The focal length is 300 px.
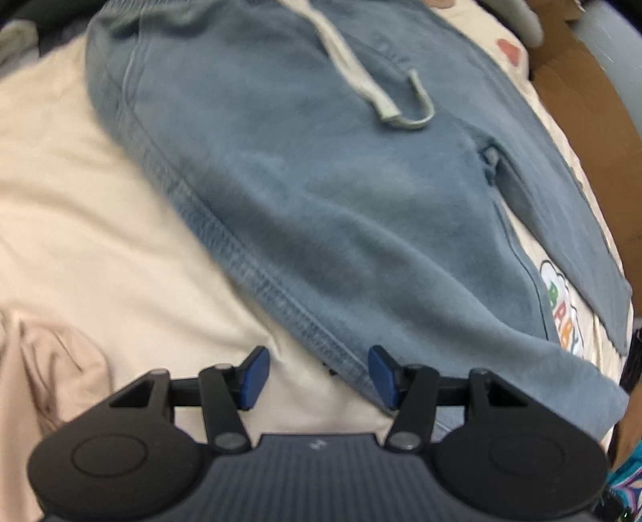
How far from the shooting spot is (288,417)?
6.43 inches

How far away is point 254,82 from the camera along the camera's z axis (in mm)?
177

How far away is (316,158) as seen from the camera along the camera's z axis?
0.608 ft

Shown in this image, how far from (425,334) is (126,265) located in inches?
7.50

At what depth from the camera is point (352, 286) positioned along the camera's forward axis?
0.177 metres

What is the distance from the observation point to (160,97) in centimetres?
14.4

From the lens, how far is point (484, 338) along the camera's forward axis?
205mm

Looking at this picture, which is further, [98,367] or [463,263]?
[463,263]

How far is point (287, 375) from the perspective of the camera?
16.8 cm

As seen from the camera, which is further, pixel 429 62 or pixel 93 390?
pixel 429 62

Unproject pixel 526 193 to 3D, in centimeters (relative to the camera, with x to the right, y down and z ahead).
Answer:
(23.1, -10.5, 26.2)

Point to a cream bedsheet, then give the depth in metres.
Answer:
(80, 209), 0.134 metres

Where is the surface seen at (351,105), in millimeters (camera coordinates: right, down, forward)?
(27, -141, 202)

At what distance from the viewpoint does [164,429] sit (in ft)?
0.200

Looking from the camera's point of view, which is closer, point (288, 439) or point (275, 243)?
point (288, 439)

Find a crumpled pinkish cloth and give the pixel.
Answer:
[48, 369]

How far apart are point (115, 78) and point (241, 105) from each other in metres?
0.094

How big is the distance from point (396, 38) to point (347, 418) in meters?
0.357

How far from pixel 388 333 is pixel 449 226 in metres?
0.098
